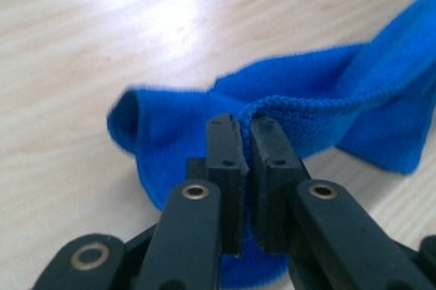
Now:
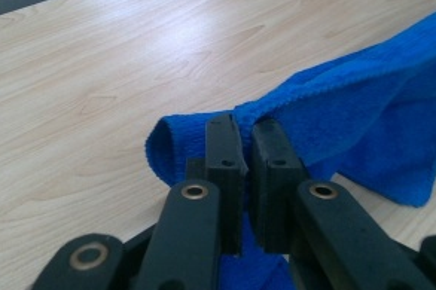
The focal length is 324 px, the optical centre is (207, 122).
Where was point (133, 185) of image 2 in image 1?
hidden
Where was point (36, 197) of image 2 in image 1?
[26, 149]
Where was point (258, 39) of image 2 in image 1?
[254, 9]
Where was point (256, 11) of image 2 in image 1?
out of view
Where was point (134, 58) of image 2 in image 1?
[129, 23]
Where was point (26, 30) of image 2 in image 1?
out of view
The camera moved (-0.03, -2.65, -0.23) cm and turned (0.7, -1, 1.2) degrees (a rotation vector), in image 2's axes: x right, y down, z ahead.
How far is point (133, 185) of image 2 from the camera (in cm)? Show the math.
Match in image 1: hidden, so can't triangulate
Depth by eye ≈ 21.3 cm
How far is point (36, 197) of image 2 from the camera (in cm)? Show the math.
Match in image 1: (26, 149)
Lens distortion: small
With the camera's turn undone = (26, 149) rotated by (-0.7, 1, -1.2) degrees = (34, 156)
Shift in y = 156 - 197 = -41 px
Pixels from centre = 156 - 122 = 34 px
Depth = (focal length × move down - pixels from centre × move ahead) / shift = (324 × (-2.65) - 34 × (-0.23)) / (-41) = (-858.6 - (-7.82)) / (-41) = -850.78 / (-41) = 20.8 cm
